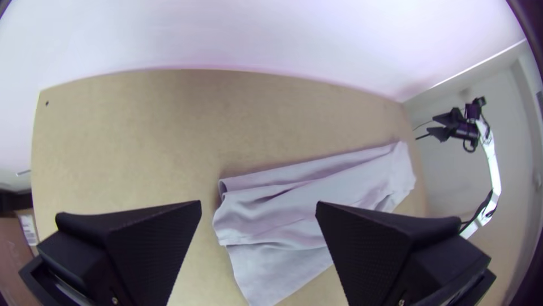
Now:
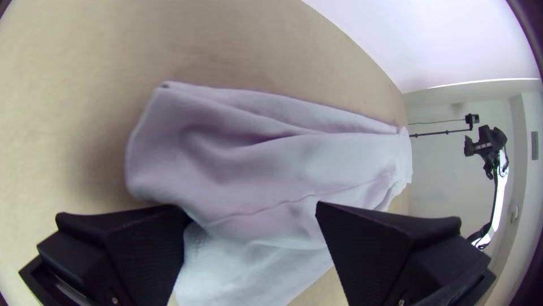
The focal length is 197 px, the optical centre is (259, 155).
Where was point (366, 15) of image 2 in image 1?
[344, 63]
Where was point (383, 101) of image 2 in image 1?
[377, 125]
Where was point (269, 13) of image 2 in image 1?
[266, 107]
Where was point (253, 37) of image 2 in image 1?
[259, 132]
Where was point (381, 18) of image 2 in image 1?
[358, 60]
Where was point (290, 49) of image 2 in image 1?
[284, 129]
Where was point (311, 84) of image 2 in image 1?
[301, 148]
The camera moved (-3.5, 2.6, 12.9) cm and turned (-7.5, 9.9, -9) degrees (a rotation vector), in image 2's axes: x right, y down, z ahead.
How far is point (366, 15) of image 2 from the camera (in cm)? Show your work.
In image 1: (344, 63)
Lens distortion: too large to triangulate
Estimated depth ~ 24.6 cm
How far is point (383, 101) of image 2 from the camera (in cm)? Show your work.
In image 1: (377, 125)
Lens distortion: too large to triangulate
Estimated depth ~ 38.7 cm
